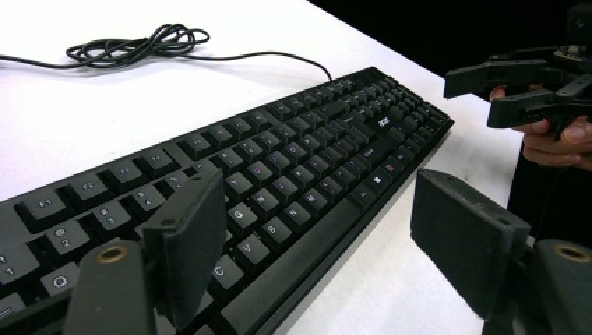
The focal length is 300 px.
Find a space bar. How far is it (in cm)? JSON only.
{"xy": [260, 299], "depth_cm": 14.4}
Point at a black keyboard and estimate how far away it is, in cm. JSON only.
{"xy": [317, 154], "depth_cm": 23.3}
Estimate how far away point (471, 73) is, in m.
0.280
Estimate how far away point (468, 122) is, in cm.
41.6
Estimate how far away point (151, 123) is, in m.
0.230
